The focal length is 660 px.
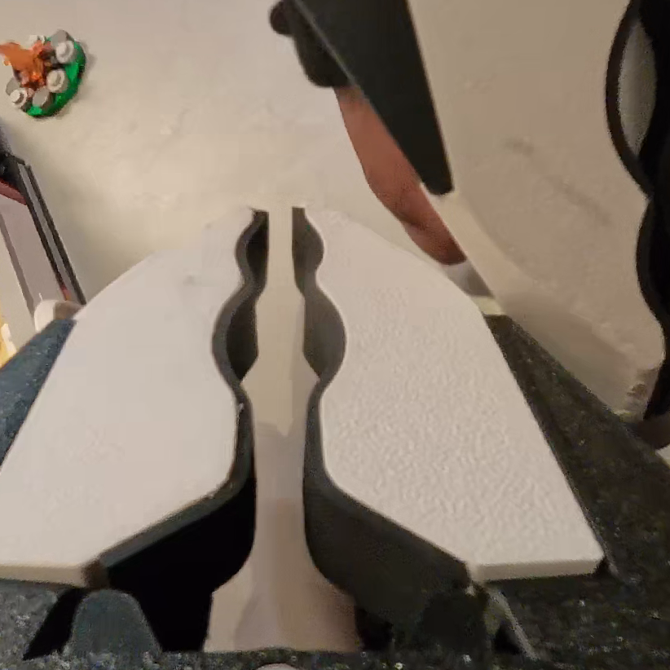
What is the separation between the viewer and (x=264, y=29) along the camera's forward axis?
7.29 inches

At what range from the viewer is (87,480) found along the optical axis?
0.236 ft

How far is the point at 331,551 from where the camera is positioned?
7.7 cm

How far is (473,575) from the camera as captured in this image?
67 mm

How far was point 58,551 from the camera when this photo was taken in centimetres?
6.6

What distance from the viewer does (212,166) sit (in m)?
0.183

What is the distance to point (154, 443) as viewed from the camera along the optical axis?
7.6 centimetres

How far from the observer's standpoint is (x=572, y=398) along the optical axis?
86 millimetres
